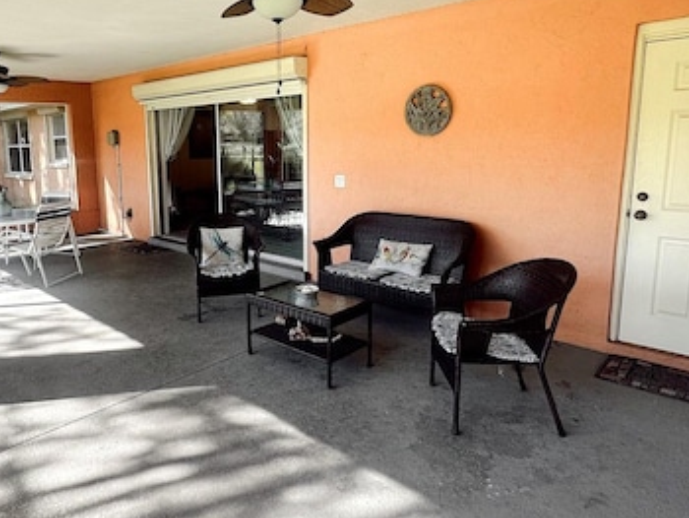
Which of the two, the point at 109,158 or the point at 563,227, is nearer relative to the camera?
the point at 563,227

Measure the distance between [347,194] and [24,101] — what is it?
5.17 meters

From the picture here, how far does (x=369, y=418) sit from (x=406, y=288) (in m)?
1.26

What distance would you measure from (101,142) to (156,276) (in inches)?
132

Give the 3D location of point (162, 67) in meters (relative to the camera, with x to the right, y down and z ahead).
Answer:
(-2.35, -2.46, 6.39)

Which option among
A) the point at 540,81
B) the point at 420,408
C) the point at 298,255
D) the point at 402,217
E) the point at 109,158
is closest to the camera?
the point at 420,408

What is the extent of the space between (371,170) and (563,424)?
258 cm

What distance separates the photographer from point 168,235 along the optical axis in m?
7.22

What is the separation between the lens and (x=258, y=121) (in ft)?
19.7

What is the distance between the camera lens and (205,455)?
2442 millimetres

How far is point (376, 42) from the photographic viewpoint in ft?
14.7

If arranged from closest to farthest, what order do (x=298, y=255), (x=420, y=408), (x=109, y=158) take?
(x=420, y=408), (x=298, y=255), (x=109, y=158)

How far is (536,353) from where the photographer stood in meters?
2.91

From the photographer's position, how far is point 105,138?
750 cm

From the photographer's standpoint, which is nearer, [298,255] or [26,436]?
[26,436]

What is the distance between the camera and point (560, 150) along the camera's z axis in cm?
381

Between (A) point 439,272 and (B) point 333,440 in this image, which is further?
(A) point 439,272

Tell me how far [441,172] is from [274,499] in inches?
115

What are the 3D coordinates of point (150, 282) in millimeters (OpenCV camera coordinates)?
(-2025, 236, 5274)

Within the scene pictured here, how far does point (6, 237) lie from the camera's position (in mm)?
5055

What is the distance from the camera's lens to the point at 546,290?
9.85 ft

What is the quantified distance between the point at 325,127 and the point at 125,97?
3.73m

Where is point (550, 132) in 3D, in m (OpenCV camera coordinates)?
(1.34, -0.87, 3.82)
